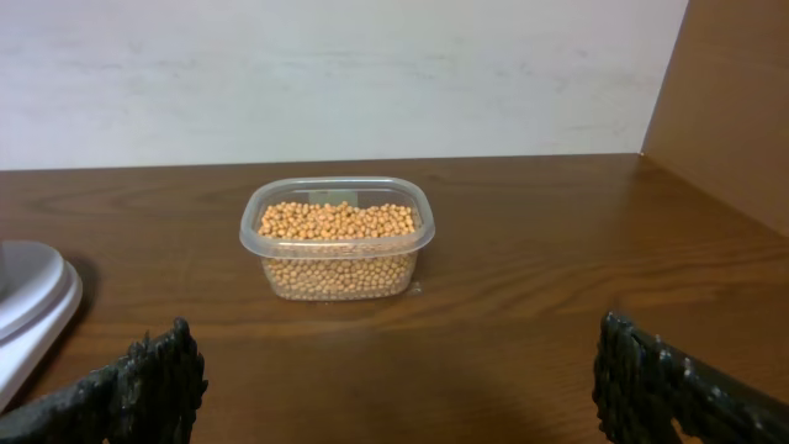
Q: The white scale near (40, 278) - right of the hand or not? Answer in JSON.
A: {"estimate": false}
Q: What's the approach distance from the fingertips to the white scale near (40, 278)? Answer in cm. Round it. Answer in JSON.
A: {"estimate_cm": 19}
